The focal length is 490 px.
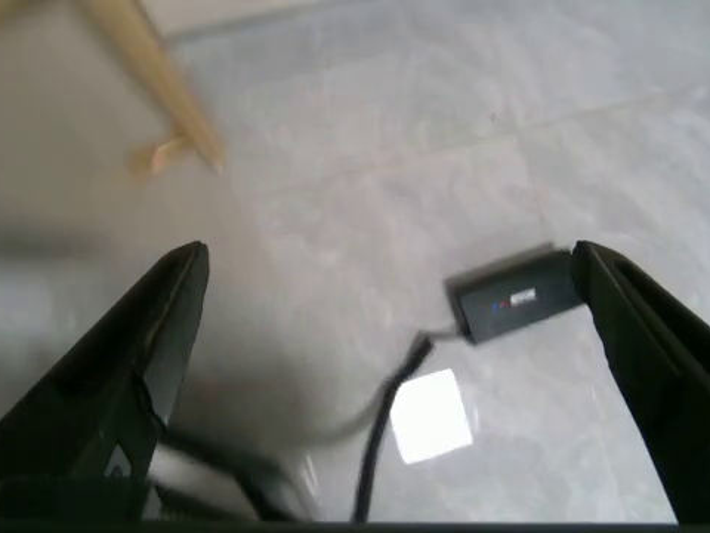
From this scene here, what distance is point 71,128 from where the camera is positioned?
75.6 cm

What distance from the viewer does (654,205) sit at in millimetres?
787

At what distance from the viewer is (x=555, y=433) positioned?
29.59 inches

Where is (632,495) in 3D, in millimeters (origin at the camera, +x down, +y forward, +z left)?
(358, 750, -434)

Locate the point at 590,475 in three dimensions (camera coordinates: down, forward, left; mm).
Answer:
(327, 750, -369)

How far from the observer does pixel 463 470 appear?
74.7 cm

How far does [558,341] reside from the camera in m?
0.758

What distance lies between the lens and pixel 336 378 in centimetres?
75.1

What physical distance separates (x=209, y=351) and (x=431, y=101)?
53.2 centimetres

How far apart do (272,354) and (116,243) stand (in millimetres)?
298

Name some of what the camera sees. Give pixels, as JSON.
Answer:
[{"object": "cable", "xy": [392, 394]}]

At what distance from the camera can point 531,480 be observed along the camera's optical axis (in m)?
0.748

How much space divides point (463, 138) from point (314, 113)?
0.244 meters

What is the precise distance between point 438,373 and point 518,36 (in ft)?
1.867

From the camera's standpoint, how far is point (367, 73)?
0.779 metres
